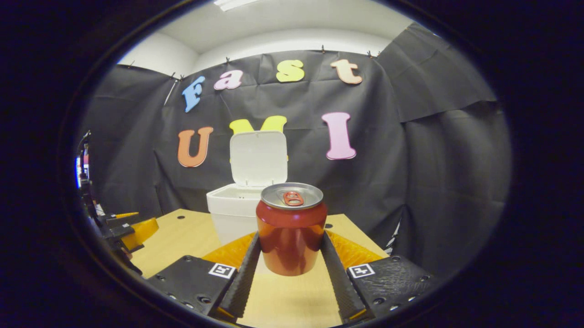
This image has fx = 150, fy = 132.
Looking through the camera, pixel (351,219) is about 793 mm away.
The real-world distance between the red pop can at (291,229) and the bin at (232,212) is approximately 246 mm.
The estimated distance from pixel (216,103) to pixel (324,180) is 913 mm.
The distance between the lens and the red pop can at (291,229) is 96 mm.
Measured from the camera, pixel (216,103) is 807 mm away.
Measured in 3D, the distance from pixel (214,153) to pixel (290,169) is 487 mm.
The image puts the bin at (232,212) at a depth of 292 mm.
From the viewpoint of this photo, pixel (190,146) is 809 mm away.
